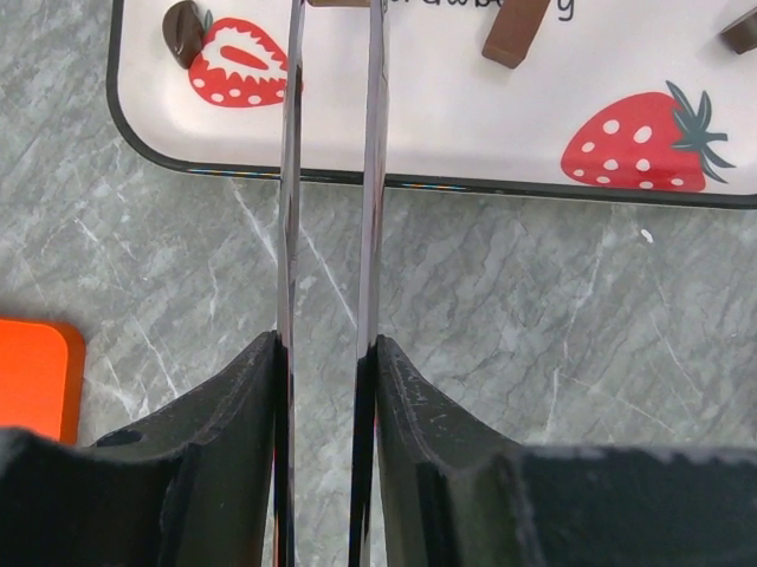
Which side of the brown bar seen at <513, 38> would you tap to send it toward the middle of the picture, left or right?
Answer: right
Would the brown bar seen at <513, 38> have to move rightward in the picture to reach its centre?
Answer: no
